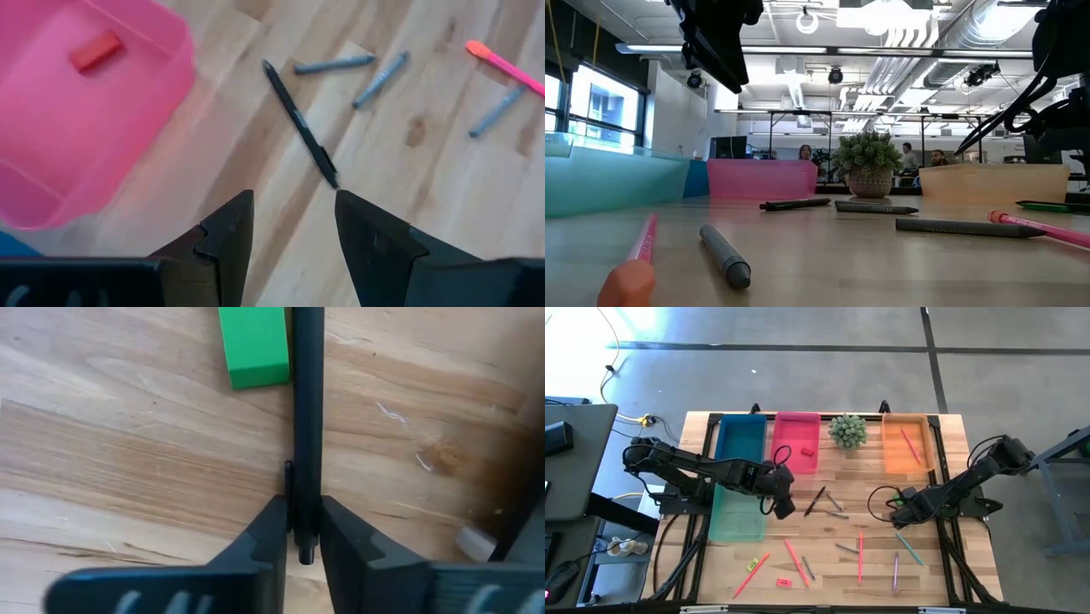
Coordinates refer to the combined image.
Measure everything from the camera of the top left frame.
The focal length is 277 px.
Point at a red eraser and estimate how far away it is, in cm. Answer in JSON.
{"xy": [96, 49], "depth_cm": 26.5}
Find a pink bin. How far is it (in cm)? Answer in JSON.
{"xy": [51, 145], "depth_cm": 25.4}
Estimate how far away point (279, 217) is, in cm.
25.7
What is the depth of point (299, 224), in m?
0.26
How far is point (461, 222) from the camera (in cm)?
26.6
